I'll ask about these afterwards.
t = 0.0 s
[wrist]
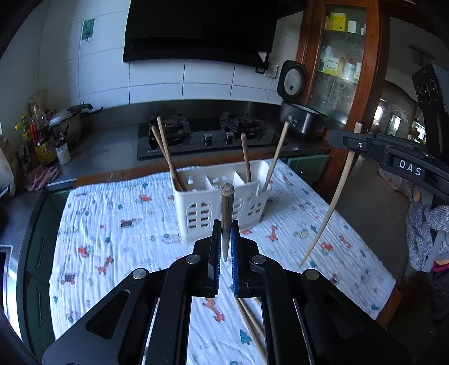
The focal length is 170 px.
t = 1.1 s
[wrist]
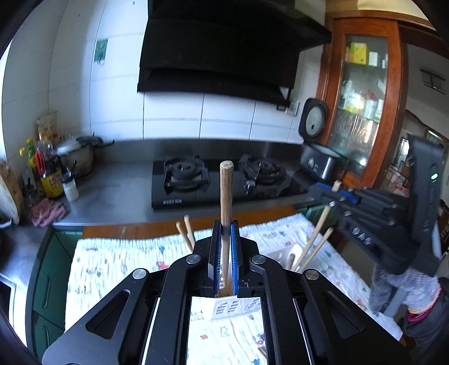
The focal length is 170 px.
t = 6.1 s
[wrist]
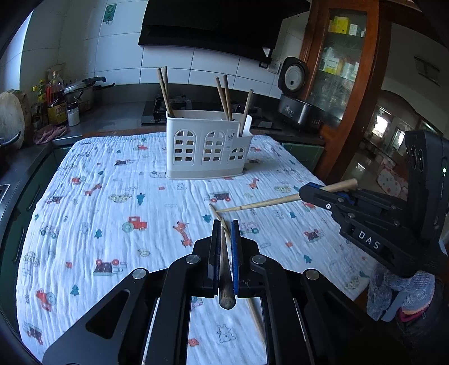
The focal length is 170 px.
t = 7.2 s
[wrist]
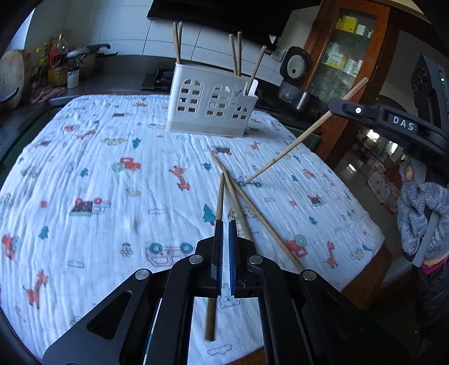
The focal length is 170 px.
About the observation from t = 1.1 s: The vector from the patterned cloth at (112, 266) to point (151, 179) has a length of 18.5 inches.
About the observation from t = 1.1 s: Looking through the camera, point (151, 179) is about 29.0 inches away.
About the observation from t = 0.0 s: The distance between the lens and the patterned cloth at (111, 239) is 12.1 inches.
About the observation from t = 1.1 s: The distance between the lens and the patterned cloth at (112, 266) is 12.9 inches.
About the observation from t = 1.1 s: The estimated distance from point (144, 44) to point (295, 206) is 40.9 inches.
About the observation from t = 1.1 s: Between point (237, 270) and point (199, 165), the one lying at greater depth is point (199, 165).
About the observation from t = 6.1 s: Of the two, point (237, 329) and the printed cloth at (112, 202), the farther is the printed cloth at (112, 202).
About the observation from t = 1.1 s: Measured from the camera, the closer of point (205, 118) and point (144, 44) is point (144, 44).
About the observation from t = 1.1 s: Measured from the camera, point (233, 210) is 25.5 inches away.
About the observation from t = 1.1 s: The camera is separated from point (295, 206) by 29.2 inches.
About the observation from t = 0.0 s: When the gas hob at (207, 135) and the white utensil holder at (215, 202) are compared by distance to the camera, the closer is the white utensil holder.
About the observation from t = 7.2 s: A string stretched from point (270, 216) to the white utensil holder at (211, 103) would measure 9.8 inches.
